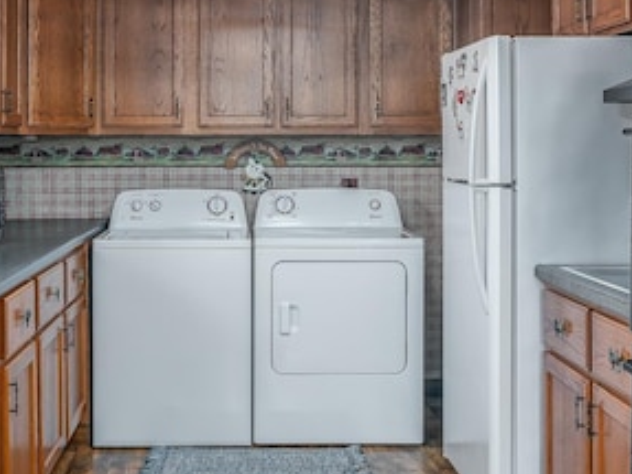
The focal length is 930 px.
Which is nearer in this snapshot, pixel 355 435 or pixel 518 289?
pixel 518 289

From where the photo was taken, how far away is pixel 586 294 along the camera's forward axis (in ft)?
8.84

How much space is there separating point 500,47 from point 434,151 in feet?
5.92

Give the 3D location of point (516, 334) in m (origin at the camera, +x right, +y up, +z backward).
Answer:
(0.65, -0.31, -3.15)

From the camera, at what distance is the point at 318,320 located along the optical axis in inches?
159

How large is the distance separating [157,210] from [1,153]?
90 cm

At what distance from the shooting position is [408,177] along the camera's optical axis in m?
4.83

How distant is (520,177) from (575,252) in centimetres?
30

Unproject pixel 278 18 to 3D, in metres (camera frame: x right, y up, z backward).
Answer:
(-0.18, 1.06, -4.45)

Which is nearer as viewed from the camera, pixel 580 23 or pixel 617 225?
pixel 617 225

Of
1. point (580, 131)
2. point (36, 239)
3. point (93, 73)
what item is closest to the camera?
point (580, 131)

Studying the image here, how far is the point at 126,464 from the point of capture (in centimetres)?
383

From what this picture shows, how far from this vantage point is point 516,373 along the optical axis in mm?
3160

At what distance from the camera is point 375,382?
4.07 meters

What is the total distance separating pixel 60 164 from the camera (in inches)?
185

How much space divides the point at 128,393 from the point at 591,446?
79.5 inches

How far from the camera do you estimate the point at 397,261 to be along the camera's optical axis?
4051mm

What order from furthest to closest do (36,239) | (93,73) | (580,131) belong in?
(93,73), (36,239), (580,131)

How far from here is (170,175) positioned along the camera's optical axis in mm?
4732

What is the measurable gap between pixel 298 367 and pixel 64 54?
181cm

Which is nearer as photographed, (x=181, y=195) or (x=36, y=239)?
(x=36, y=239)

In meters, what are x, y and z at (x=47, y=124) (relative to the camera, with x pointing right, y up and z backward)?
(-1.24, 0.52, -4.22)

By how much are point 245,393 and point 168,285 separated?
566mm
